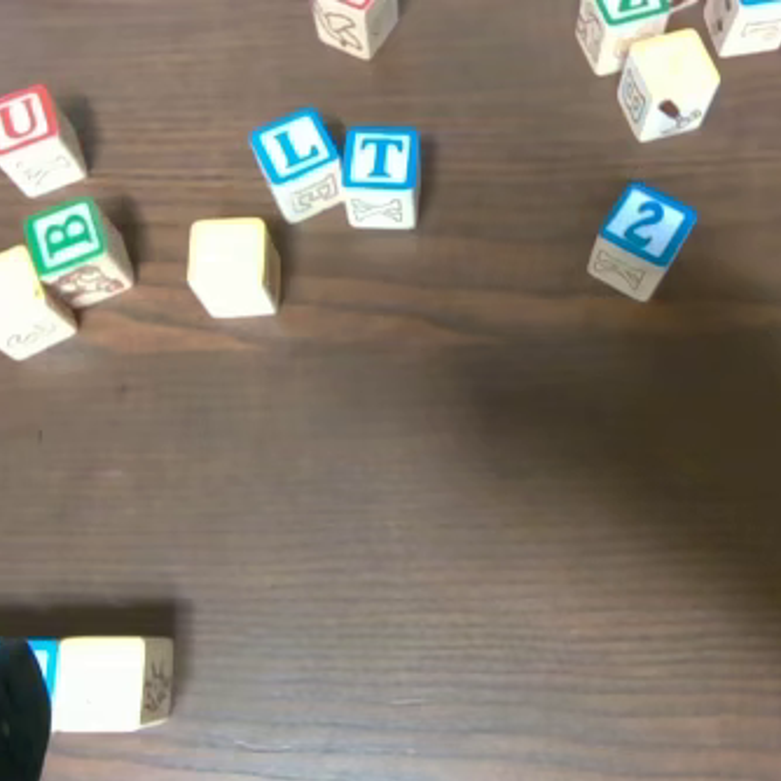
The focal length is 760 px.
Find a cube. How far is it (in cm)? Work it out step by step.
Location: (646, 230)
Edge pixels: (614, 285), (665, 196)
Apparent span = √((665 - 614)² + (285 - 196)²) = 103 px
Physical span ≈ 3.9 cm
Depth = focal length × physical span / apparent span = 760 × 3.9 / 103 = 28.8 cm
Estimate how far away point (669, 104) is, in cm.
31.8
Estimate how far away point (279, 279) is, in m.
0.323
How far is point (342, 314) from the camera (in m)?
0.323
